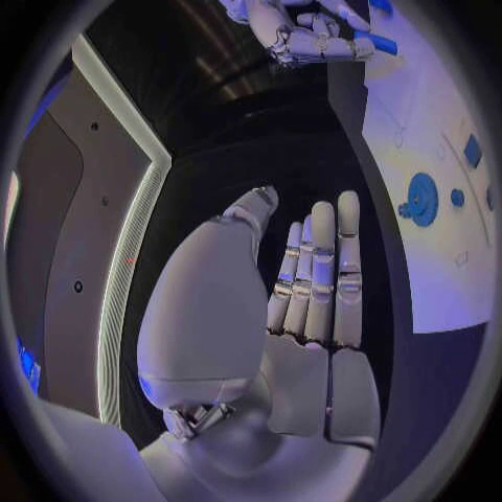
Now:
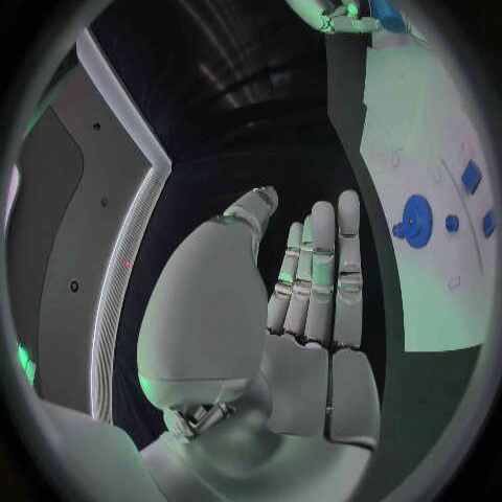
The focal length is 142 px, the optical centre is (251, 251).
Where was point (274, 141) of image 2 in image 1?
[274, 131]
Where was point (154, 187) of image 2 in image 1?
[154, 184]
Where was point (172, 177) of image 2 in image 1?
[172, 172]
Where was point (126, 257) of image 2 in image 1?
[128, 256]
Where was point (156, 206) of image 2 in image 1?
[157, 202]
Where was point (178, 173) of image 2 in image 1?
[178, 167]
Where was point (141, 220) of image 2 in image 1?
[143, 217]
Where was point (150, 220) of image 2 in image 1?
[151, 216]
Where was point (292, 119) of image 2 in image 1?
[291, 108]
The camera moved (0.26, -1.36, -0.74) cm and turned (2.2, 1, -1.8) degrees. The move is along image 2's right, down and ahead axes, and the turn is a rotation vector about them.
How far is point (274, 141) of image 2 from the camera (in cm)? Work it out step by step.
Same point in image 1: (274, 131)
Lens distortion: too large to triangulate
Depth by eye ≈ 108.5 cm
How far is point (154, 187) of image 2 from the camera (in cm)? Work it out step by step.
Same point in image 1: (154, 184)
Lens distortion: too large to triangulate
Depth by eye ≈ 145.3 cm
